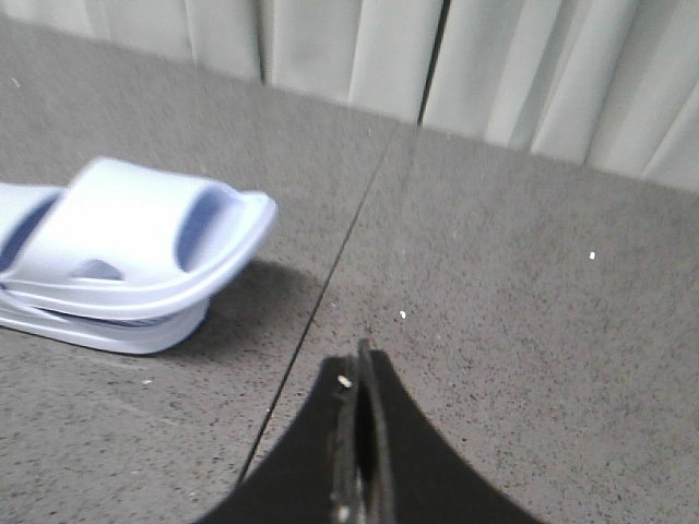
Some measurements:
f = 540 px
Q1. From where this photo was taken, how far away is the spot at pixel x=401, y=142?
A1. 60.9 cm.

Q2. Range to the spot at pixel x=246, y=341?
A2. 37.2 cm.

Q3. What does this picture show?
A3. A pair of pale, open-toed slippers lies on a speckled grey-brown floor in front of a white ribbed surface, with a dark gripper at the bottom of the view.

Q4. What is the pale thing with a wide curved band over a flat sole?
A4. A slipper

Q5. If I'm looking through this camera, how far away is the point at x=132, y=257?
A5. 30.6 cm.

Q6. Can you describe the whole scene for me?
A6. The view looks across a speckled grey-brown floor with a dark seam running through it, toward white vertical folds or panels at the back. On the left are pale white-blue slippers, partly cut off by the edge of the picture. A dark, blurry gripper pokes up from the bottom centre.

